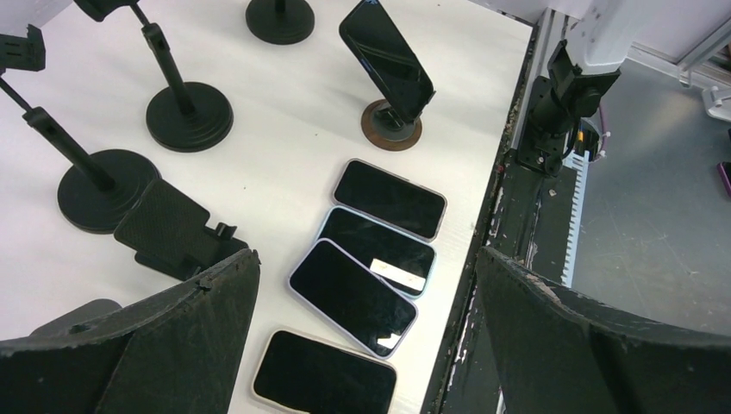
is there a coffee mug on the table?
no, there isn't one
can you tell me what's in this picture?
a white table with several phones lying on it, one phone propped on a stand and some black stands with round bases, seen between two dark gripper fingers, with part of a robot off to the right.
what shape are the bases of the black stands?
round, like discs
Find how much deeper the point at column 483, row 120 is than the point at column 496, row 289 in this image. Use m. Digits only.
0.479
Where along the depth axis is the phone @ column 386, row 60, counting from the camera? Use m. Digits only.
0.459
